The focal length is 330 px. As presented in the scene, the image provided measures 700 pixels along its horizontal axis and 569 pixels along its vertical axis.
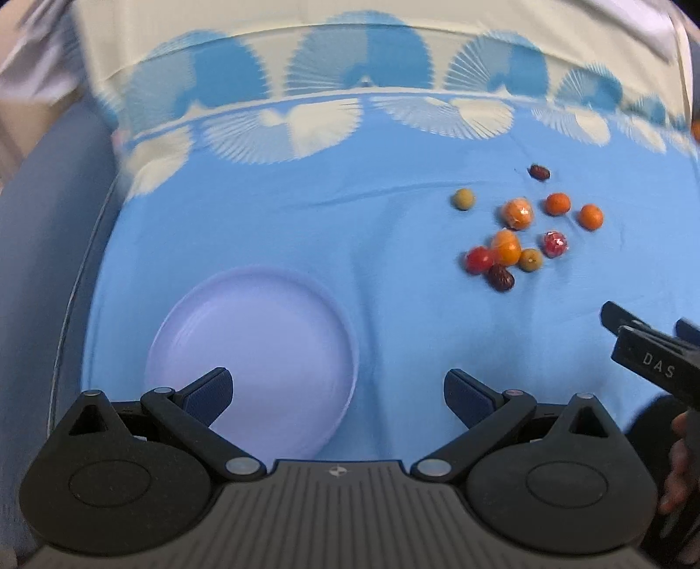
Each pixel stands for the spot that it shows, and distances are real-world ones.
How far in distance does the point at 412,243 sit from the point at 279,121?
33.6cm

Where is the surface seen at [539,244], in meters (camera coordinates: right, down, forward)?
(0.242, -0.058, 0.343)

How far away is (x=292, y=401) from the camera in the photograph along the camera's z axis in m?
0.267

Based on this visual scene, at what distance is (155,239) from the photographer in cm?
38.9

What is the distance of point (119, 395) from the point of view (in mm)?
271

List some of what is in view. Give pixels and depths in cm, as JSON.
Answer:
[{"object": "plate", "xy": [263, 315], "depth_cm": 31.1}, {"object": "blue cloth", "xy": [271, 219], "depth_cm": 39.1}, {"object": "fruits", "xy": [508, 247], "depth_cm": 31.3}]

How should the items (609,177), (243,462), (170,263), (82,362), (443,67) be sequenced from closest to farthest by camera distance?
(243,462) < (82,362) < (170,263) < (609,177) < (443,67)

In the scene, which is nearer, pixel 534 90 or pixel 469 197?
pixel 469 197

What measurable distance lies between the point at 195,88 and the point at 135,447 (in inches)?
22.71

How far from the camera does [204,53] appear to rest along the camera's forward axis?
39.7cm

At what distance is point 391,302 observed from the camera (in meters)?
0.316

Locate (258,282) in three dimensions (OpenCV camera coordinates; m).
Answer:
(-0.084, -0.010, 0.322)

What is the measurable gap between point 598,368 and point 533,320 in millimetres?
97

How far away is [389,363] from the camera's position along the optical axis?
0.920 feet

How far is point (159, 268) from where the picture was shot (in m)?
0.362

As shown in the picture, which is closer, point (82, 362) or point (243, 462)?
point (243, 462)

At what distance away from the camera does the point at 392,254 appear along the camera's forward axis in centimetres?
34.8

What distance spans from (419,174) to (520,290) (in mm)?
208
